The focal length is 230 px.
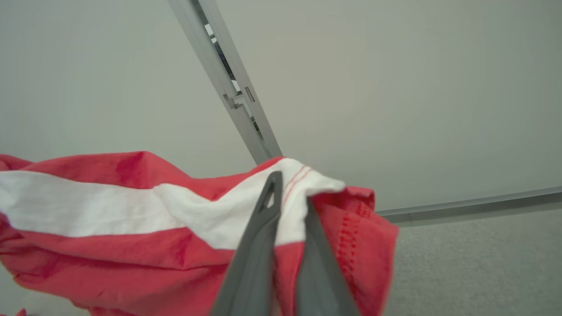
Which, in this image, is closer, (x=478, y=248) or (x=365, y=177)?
(x=478, y=248)

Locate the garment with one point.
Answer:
[117,243]

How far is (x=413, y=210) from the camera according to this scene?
566mm

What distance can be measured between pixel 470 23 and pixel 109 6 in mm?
635

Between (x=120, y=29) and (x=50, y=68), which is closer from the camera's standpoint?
(x=120, y=29)

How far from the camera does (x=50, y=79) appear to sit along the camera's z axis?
1.774 ft

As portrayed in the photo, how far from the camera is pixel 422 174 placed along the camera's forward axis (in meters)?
0.512

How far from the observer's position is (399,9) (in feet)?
1.183

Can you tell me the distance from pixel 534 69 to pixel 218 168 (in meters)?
0.647

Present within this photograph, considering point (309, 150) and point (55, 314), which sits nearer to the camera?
point (55, 314)

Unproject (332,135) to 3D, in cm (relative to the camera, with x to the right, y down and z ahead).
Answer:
(11.1, -4.7, 50.0)

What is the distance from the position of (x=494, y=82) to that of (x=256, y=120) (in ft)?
1.433

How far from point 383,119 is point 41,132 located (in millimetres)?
923

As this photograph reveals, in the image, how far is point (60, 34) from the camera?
1.557 ft

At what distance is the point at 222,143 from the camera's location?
560mm

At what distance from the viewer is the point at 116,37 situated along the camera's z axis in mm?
460

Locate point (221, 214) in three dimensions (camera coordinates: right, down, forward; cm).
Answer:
(-3.3, 3.1, 12.7)

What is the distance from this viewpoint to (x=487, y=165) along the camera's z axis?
0.473 m
